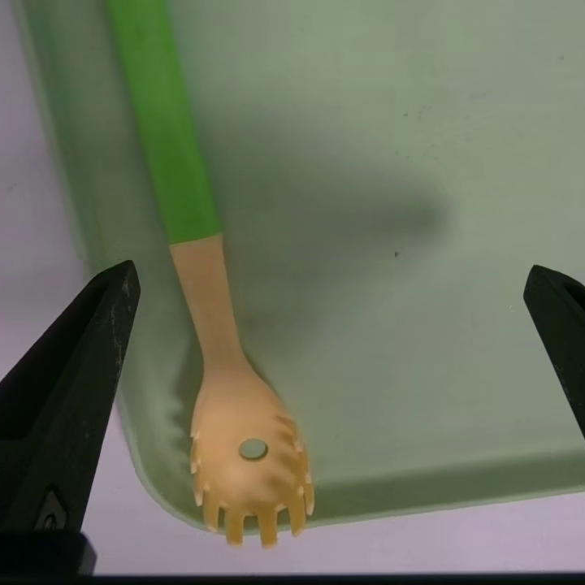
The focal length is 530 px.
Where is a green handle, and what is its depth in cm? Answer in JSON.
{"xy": [148, 54], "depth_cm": 12.9}
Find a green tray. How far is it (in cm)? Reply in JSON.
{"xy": [451, 143], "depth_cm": 15.0}
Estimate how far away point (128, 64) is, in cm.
13.1
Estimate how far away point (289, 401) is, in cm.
17.3
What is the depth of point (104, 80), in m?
0.140
